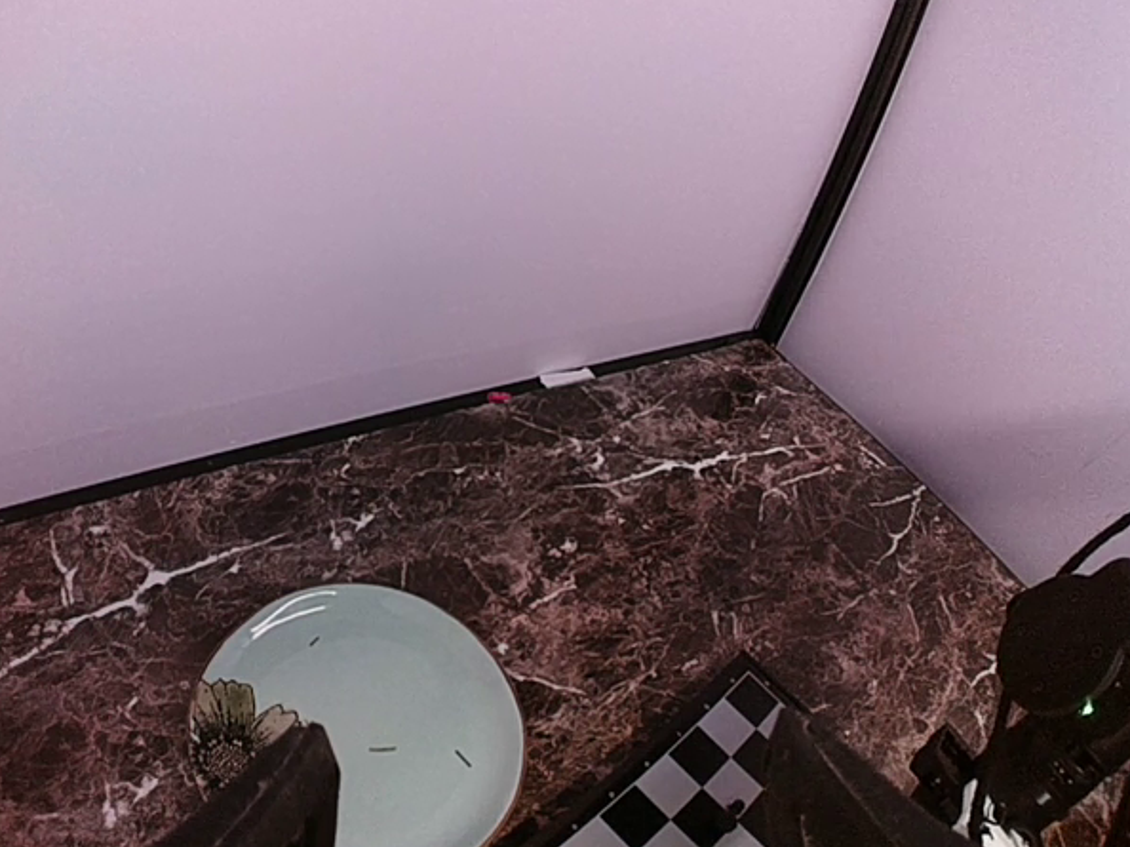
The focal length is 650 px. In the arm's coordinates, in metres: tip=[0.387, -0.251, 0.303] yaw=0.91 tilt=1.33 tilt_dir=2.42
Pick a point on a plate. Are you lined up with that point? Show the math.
Plate: at (415, 707)
Where the gripper would land, going straight down: below the picture
Gap right in the picture: about -0.015 m
Gap up in the picture: about 0.137 m
Picture right, in the arm's axes = (cos(yaw), sin(yaw)) = (cos(0.91), sin(0.91)) = (0.614, 0.790)
Picture up, in the arm's axes = (-sin(yaw), cos(yaw)) = (-0.790, 0.614)
Move = gap right * picture right + gap up * picture up = -0.015 * (0.614, 0.790) + 0.137 * (-0.790, 0.614) = (-0.117, 0.072) m
New position = tip + move = (0.387, -0.251) + (-0.117, 0.072) = (0.270, -0.179) m
Distance to move = sqrt((-0.117)^2 + 0.072^2) = 0.137 m
Lined up (within 0.02 m)? 0.137 >= 0.02, so no
